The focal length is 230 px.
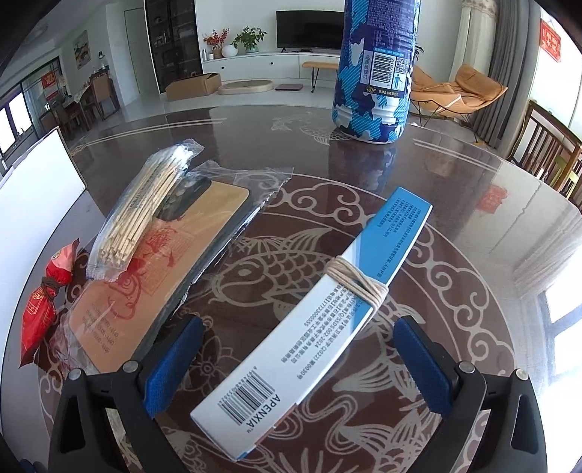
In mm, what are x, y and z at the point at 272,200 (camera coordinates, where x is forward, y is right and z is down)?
(174, -14, -27)

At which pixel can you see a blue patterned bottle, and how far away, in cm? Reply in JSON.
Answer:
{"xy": [375, 68], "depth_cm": 16.6}

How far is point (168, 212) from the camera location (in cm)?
15.3

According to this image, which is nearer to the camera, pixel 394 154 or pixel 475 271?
pixel 475 271

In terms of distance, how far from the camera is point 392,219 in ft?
0.327

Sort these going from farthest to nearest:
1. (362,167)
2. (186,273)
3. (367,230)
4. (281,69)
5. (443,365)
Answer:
(281,69)
(362,167)
(186,273)
(367,230)
(443,365)

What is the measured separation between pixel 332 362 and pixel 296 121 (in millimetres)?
283

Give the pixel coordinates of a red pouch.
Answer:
(41, 309)

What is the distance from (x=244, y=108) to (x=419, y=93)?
144.3cm

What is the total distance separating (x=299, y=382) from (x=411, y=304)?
8.9 centimetres

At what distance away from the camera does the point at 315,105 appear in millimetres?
1741

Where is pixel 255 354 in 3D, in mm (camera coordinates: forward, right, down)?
(66, -12, 37)

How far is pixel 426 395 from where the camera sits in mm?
62

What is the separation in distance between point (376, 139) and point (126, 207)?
24.3cm

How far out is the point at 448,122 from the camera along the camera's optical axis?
164.7 cm

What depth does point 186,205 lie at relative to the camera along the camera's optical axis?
0.157 metres

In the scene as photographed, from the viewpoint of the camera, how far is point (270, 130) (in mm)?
256

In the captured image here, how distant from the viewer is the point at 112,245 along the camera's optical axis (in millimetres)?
117

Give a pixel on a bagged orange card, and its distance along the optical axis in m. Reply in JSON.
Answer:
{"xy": [161, 264], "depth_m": 0.124}
